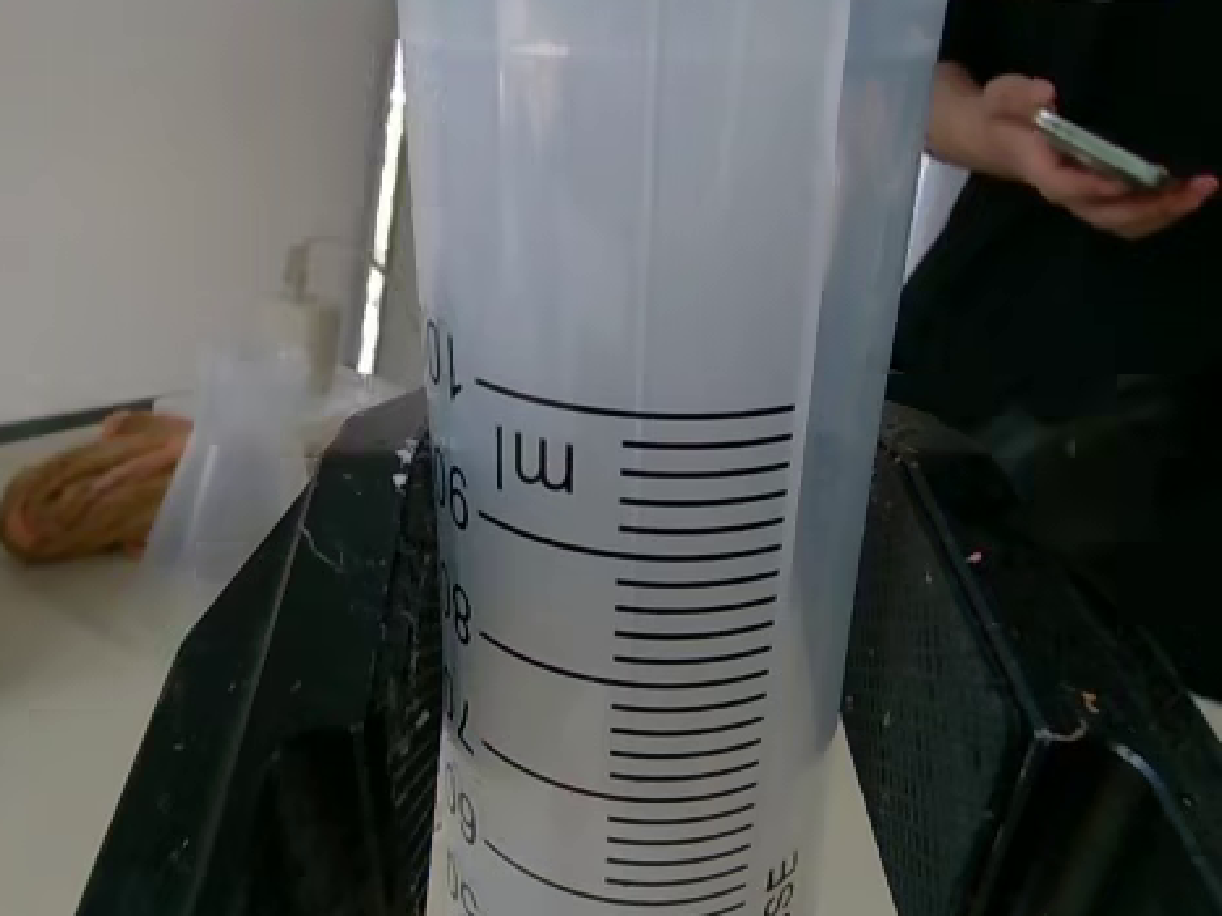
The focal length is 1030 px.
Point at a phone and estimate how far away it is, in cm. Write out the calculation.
Location: (1108, 150)
Edges: (1034, 122), (1164, 185)
Apparent span = sqrt((1164 - 1034)^2 + (185 - 122)^2) = 144 px
Physical span ≈ 8.8 cm
Depth = focal length * physical span / apparent span = 1030 * 8.8 / 144 = 62.9 cm
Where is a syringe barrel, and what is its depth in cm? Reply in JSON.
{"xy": [650, 440], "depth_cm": 6.8}
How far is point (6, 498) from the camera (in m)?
0.46
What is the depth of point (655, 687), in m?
0.07
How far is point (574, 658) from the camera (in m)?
0.07
